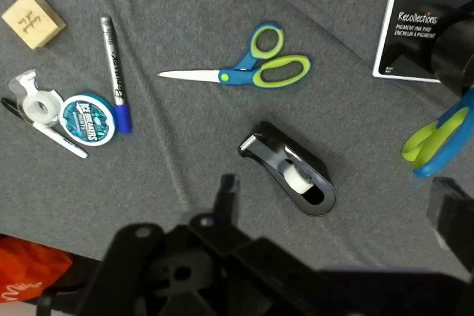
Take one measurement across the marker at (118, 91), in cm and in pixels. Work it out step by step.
True span ~ 15.9 cm
Edges: (107, 16), (125, 134)
Span in pixels = sqrt((125 - 107)**2 + (134 - 16)**2) = 119 px
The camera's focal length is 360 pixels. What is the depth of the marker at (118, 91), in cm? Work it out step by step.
Distance = focal length * true span / span in pixels = 360 * 15.9 / 119 = 48.1 cm
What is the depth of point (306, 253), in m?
0.63
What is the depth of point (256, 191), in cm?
57.3
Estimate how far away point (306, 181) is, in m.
0.49
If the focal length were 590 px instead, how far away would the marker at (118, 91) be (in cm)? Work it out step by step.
Distance = focal length * true span / span in pixels = 590 * 15.9 / 119 = 78.8 cm
